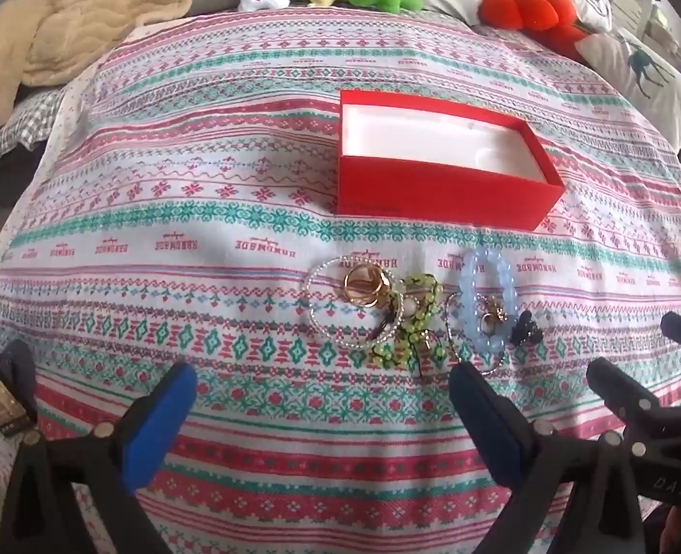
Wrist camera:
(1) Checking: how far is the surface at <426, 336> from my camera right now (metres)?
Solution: Approximately 0.176 metres.
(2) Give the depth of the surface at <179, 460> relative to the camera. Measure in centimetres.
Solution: Roughly 12.7 centimetres from the viewpoint.
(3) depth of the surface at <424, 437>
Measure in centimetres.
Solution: The surface at <424, 437> sits about 14.3 centimetres away.
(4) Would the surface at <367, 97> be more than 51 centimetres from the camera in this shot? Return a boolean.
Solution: false
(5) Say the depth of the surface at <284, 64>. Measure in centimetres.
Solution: 31.6 centimetres.
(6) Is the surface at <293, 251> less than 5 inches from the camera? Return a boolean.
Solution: false
